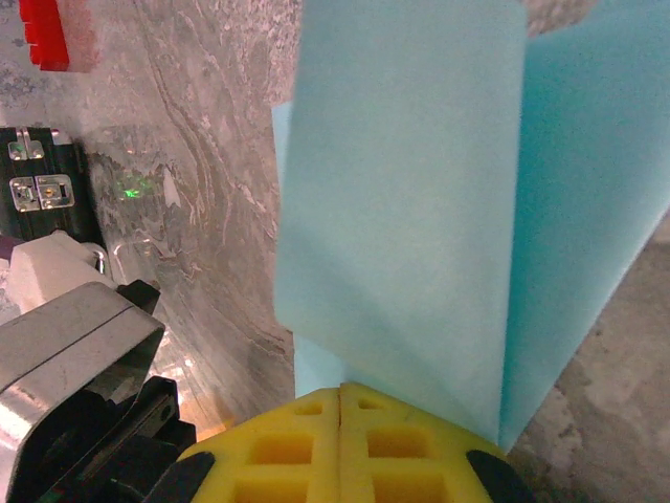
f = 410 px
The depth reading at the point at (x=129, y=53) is 19.0 cm.
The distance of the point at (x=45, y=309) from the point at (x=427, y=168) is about 9.0 cm.
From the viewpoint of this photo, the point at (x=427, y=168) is 6.5 cm away.
